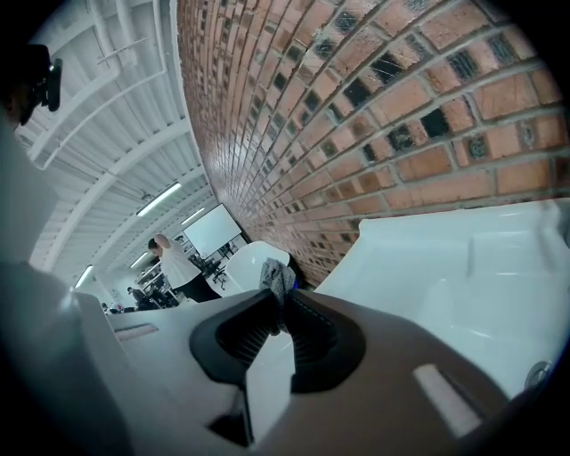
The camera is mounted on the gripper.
I'd like the distance from the camera to the small grey cloth at pixel (278,277).
approximately 10.7 centimeters
Estimate the camera's range to the point at (197,126).
approximately 104.0 centimeters
What depth does the camera see the point at (397,169) at?
approximately 21.7 centimeters
At what distance from the camera does the point at (171,280) appear?
approximately 121.6 centimeters
From the camera, how far is the point at (215,218)?
approximately 281.9 centimeters
What distance separates the point at (318,261) from the camera?
approximately 83.7 centimeters
Estimate depth: the point at (323,162).
approximately 35.8 centimeters
How far into the scene is the point at (380,226), counting from the camera?
approximately 30.9 centimeters
